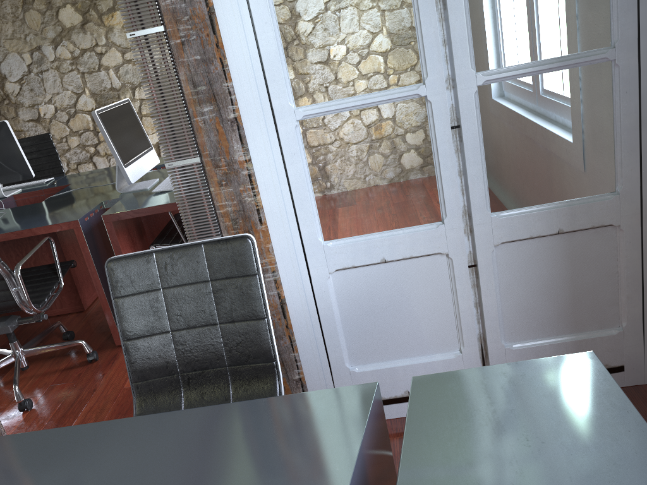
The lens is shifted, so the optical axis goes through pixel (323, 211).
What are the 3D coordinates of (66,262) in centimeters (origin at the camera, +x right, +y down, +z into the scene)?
(-137, 27, 298)

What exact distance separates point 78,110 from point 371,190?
3.76 meters

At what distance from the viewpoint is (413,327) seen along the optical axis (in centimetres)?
195

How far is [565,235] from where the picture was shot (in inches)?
71.9

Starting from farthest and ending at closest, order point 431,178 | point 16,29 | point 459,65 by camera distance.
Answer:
point 16,29
point 431,178
point 459,65

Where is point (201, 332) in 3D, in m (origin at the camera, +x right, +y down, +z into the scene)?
(-0.34, 0.34, 1.55)

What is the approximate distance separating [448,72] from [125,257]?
108 cm

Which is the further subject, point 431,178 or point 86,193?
point 86,193

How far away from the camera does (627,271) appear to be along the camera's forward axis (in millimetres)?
1841

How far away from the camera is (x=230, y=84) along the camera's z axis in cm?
168

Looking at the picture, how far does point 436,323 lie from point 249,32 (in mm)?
1140

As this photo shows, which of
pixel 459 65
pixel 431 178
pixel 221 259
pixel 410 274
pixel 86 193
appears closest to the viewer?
pixel 221 259

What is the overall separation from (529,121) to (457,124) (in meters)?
0.22

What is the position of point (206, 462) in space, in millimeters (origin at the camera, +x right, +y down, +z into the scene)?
(-228, 489, 1088)

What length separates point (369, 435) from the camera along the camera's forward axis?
112cm

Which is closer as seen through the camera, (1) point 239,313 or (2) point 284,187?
(1) point 239,313

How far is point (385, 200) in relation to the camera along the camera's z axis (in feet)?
5.91

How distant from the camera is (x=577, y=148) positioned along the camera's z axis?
173 centimetres

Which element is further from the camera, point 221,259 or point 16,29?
point 16,29

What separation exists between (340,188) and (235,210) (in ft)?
1.13

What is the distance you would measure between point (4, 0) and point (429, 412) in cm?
481

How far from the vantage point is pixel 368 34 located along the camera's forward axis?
1638 millimetres

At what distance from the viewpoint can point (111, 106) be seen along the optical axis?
3042 millimetres
